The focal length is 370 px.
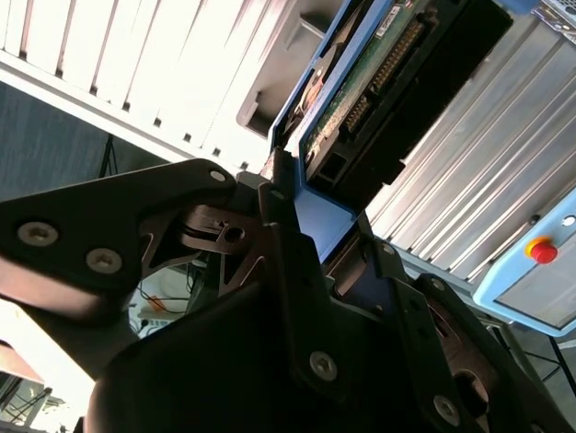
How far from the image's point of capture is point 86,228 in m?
0.073

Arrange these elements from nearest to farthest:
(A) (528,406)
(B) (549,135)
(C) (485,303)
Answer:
(A) (528,406), (B) (549,135), (C) (485,303)

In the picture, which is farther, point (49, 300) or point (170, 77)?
point (170, 77)

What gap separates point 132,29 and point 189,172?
370 millimetres

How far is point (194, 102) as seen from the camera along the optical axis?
1.414ft

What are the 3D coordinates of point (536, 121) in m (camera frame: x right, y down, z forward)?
(0.304, -0.117, 0.441)

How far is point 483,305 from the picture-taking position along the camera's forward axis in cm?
55.2

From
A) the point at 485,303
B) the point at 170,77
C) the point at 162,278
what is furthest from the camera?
the point at 162,278

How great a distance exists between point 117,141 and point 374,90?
1313mm

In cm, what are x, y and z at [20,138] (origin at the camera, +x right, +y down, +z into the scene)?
(-93.3, -27.2, 125.5)

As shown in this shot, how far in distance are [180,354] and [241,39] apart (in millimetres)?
398

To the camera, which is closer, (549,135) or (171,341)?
(171,341)

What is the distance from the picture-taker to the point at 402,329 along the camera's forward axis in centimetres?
8.6

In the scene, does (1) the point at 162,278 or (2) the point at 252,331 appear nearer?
(2) the point at 252,331

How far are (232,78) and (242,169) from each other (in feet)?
0.372

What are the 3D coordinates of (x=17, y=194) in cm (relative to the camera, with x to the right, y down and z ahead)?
(-103.6, -8.3, 137.5)

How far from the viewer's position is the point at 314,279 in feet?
0.277

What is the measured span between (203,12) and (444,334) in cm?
39.3

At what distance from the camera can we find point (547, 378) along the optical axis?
5.747 feet

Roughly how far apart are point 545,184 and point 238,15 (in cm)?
44.7

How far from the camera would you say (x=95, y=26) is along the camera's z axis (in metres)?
0.387

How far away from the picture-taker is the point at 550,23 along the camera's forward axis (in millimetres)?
371

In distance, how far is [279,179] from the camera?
12.8 centimetres
